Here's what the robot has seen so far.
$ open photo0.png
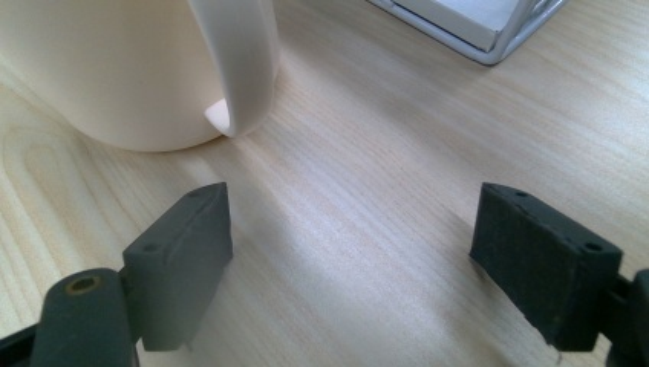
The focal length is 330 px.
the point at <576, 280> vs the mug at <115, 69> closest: The point at <576, 280>
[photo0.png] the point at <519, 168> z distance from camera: 4.7 inches
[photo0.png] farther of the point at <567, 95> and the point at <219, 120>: The point at <567, 95>
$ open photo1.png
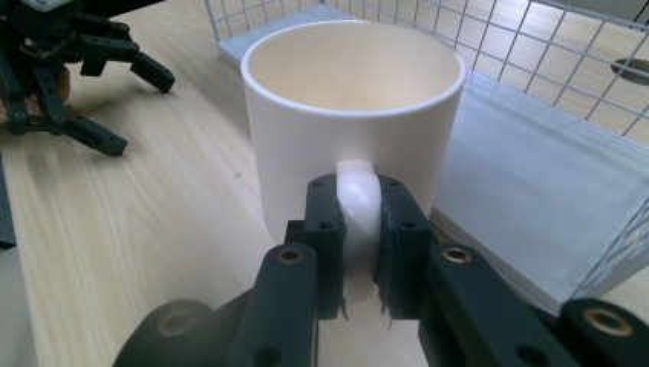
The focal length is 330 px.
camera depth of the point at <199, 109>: 12.7 inches
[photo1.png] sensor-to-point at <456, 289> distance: 2.3 inches
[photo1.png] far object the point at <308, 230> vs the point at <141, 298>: The point at <141, 298>
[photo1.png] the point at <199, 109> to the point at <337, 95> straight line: 7.0 inches
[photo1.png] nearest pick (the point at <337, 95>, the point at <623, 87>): The point at <337, 95>
